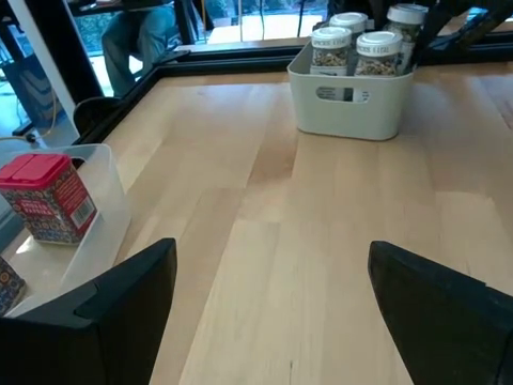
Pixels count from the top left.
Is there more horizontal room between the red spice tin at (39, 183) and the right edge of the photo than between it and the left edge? Yes.
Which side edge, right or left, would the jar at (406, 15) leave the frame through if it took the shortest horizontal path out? Right.
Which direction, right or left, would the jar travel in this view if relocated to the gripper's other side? Left.
